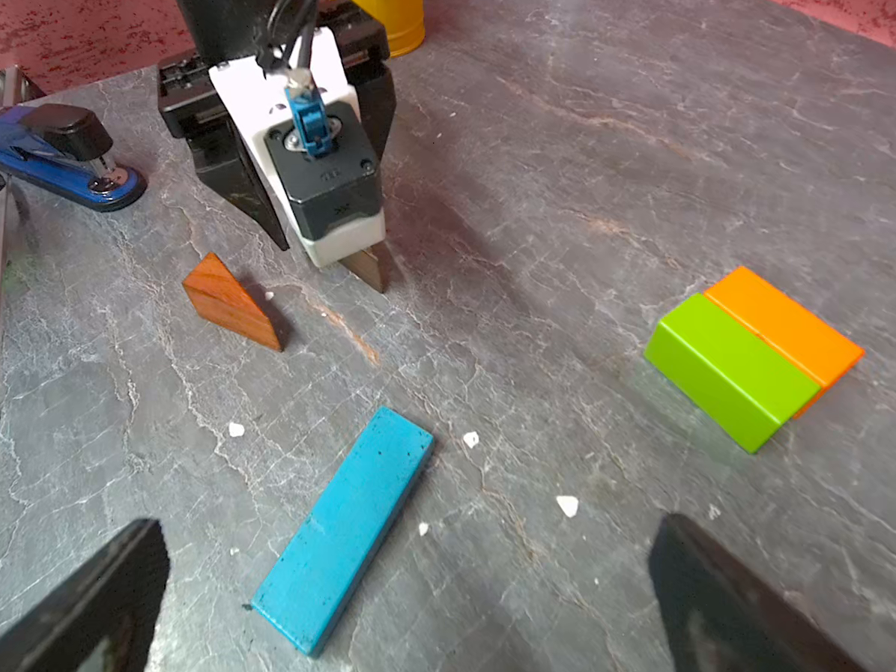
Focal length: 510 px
the blue bar @ 312,582 grasp width: 30 millimetres
farther from viewpoint the blue bar @ 312,582 vs the orange block @ 791,329: the orange block
Euclidean the green block @ 746,385–the blue stapler @ 52,141: 424 millimetres
distance from camera to the green block @ 746,385: 216 millimetres
